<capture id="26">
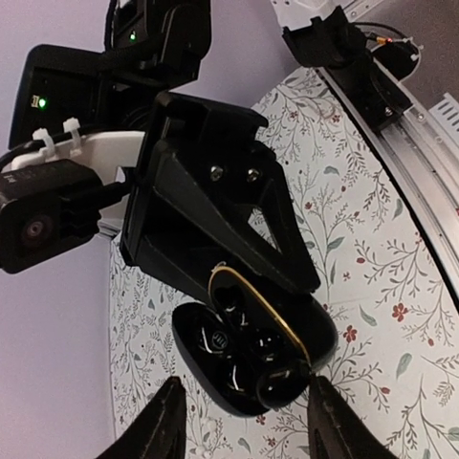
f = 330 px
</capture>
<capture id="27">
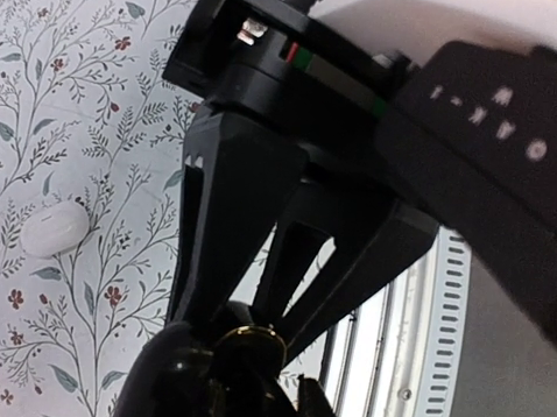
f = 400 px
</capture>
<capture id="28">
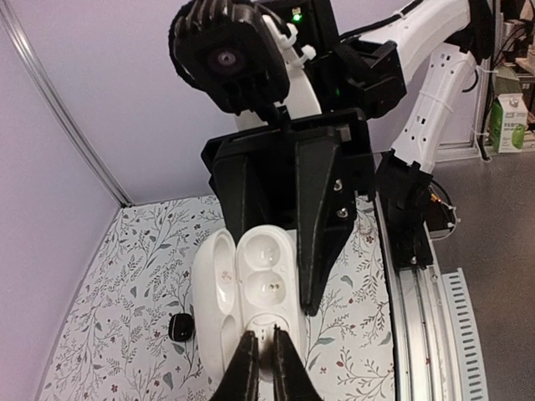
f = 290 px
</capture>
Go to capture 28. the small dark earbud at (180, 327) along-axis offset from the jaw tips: 9 inches
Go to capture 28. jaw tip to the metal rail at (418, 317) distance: 15 inches
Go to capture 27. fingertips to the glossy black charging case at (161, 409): 1 inch
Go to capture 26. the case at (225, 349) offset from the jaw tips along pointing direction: 1 inch
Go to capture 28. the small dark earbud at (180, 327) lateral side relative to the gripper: left
